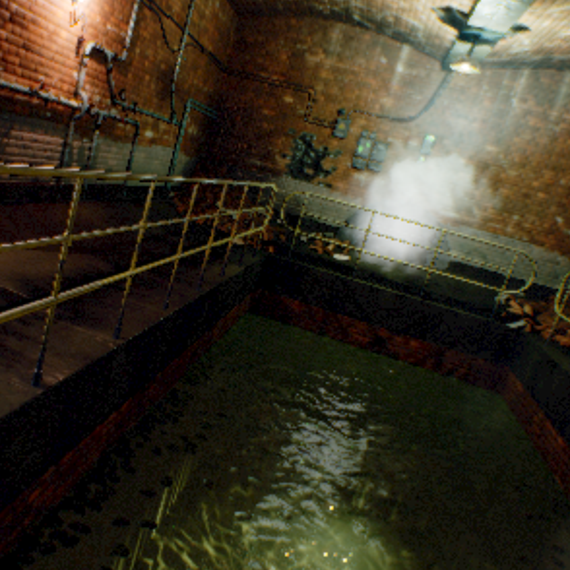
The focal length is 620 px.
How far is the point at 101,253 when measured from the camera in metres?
7.06

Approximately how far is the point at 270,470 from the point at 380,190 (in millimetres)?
6295

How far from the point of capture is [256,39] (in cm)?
1359

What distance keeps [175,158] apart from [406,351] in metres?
5.67

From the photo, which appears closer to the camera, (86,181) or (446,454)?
(86,181)

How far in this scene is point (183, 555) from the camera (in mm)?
9731

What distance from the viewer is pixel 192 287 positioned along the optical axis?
732 centimetres

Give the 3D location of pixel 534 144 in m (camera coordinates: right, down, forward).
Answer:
(4.81, -2.79, 13.29)

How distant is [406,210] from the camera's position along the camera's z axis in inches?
534

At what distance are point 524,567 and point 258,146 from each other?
936 centimetres

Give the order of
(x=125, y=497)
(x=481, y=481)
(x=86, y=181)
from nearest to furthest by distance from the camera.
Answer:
(x=125, y=497), (x=86, y=181), (x=481, y=481)

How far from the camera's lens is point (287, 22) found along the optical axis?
44.2 feet

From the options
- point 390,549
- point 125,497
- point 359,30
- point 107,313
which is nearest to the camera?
point 107,313

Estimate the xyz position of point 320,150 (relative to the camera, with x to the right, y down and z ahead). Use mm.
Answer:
(682, -2924, 13767)

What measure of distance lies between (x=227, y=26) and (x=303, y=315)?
20.4 ft

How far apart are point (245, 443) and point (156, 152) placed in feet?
19.7

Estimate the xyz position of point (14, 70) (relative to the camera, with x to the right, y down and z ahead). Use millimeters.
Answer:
(-2786, -2202, 6025)

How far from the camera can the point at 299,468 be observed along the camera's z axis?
41.0ft

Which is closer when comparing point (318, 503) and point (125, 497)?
point (125, 497)

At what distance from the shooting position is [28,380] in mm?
3575

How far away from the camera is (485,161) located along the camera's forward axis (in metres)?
13.4

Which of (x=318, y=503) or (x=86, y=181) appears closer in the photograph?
(x=86, y=181)

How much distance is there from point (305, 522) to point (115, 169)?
7.49 metres
